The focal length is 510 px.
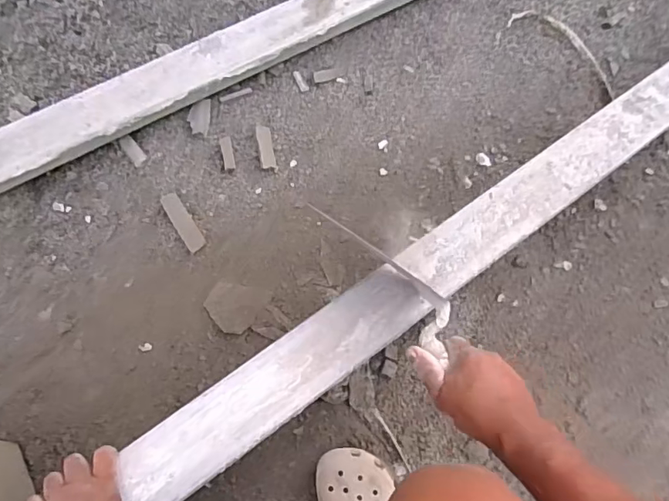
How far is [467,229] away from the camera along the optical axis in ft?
2.24

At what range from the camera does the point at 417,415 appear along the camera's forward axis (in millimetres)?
764

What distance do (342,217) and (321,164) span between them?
0.11m

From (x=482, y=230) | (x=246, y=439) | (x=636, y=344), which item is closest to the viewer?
(x=246, y=439)

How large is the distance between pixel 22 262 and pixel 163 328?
254 mm

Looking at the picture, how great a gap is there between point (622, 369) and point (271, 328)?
542mm

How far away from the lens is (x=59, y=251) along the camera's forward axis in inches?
32.01

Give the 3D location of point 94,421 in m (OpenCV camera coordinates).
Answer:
(-0.351, 0.250, 0.701)

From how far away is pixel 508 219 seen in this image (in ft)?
2.29

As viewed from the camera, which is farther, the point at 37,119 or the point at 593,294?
the point at 593,294

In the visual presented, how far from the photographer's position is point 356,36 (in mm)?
1047

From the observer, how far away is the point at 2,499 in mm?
563

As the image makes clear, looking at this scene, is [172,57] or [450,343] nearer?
[450,343]

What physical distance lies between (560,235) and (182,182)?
2.137 ft

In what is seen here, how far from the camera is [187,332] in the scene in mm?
780

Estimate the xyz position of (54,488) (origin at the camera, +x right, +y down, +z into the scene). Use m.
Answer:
(-0.274, 0.233, 0.461)

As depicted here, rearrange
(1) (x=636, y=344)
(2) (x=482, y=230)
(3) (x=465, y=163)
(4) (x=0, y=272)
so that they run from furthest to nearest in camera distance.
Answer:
(3) (x=465, y=163)
(1) (x=636, y=344)
(4) (x=0, y=272)
(2) (x=482, y=230)

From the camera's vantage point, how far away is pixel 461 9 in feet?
3.62

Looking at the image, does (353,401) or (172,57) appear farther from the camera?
(172,57)

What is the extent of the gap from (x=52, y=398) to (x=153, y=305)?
7.89 inches

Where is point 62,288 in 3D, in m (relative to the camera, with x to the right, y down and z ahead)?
(-0.438, 0.063, 0.783)

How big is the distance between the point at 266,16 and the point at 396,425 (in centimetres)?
72.6

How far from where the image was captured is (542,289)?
0.88m
